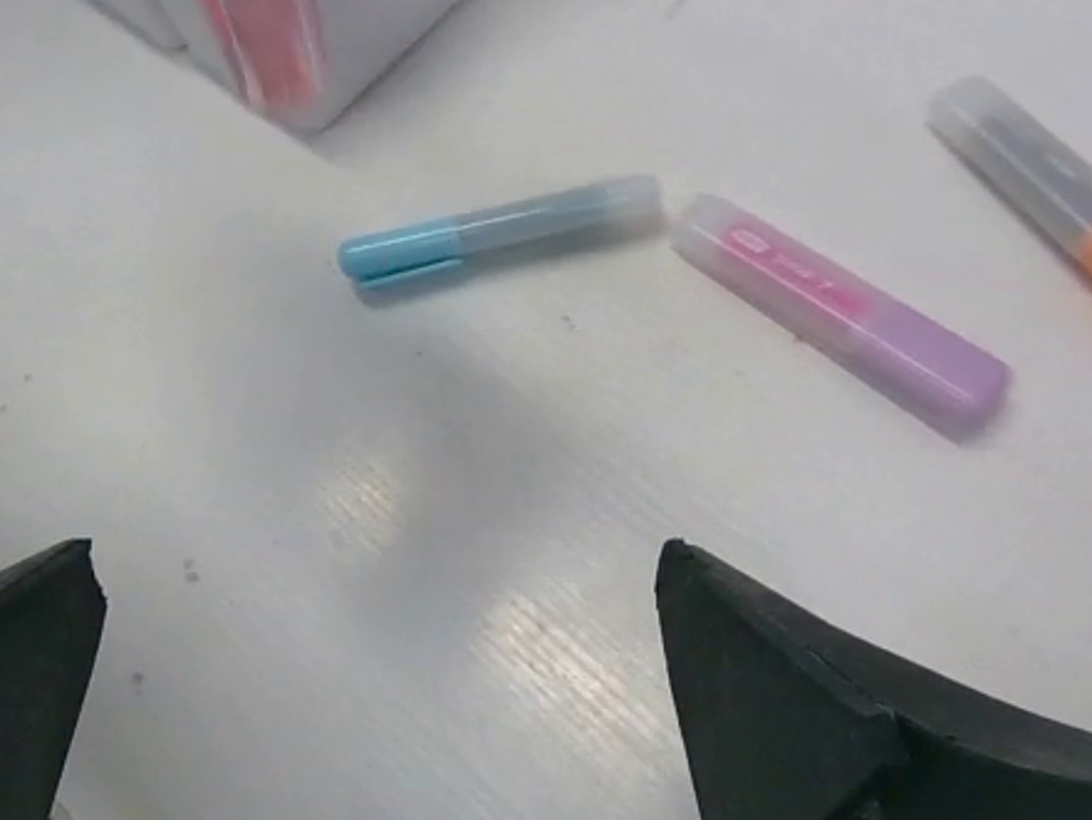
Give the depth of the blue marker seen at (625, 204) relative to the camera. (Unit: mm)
345 millimeters

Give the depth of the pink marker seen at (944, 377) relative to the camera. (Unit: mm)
292 millimeters

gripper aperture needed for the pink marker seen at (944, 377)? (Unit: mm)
24 millimeters

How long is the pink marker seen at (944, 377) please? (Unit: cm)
11.9 centimeters

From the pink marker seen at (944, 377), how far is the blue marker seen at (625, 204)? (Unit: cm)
12.0 centimeters

